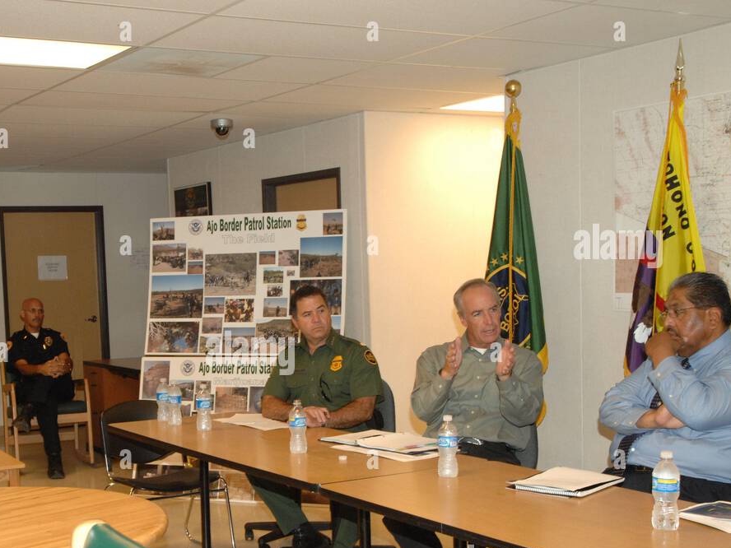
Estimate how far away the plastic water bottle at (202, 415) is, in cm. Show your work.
Opposite edges: (203, 393), (203, 431)
Actual size ~ 18.9 cm
Apparent size = 431 - 393 = 38 px
Focal length ~ 970 px
Distance from the camera = focal length * actual size / apparent size = 970 * 18.9 / 38 = 482.4 cm
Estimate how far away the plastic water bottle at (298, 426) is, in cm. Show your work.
Opposite edges: (295, 400), (299, 454)
Actual size ~ 22.9 cm
Apparent size = sqrt((299 - 295)**2 + (454 - 400)**2) = 54 px
Distance from the camera = focal length * actual size / apparent size = 970 * 22.9 / 54 = 411.4 cm
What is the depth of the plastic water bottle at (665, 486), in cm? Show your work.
Opposite edges: (666, 451), (664, 531)
Actual size ~ 21.5 cm
Apparent size = sqrt((666 - 664)**2 + (531 - 451)**2) = 80 px
Distance from the camera = focal length * actual size / apparent size = 970 * 21.5 / 80 = 260.7 cm
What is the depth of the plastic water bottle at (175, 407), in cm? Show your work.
Opposite edges: (174, 384), (175, 425)
Actual size ~ 21.3 cm
Apparent size = sqrt((175 - 174)**2 + (425 - 384)**2) = 41 px
Distance from the camera = focal length * actual size / apparent size = 970 * 21.3 / 41 = 503.9 cm
